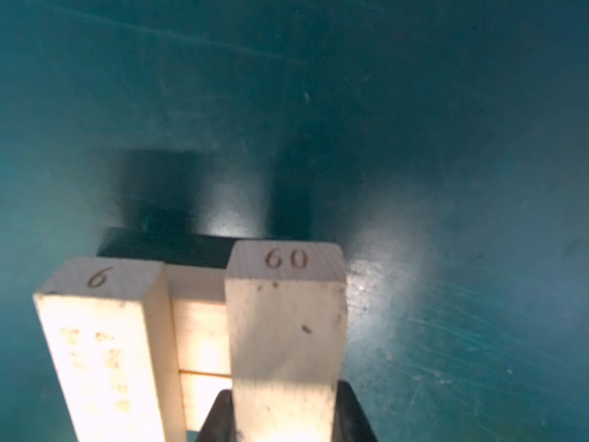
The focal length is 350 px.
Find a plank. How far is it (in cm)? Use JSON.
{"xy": [284, 287], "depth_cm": 7.0}
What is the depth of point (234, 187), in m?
0.095
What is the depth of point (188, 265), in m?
0.106
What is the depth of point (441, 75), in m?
0.081
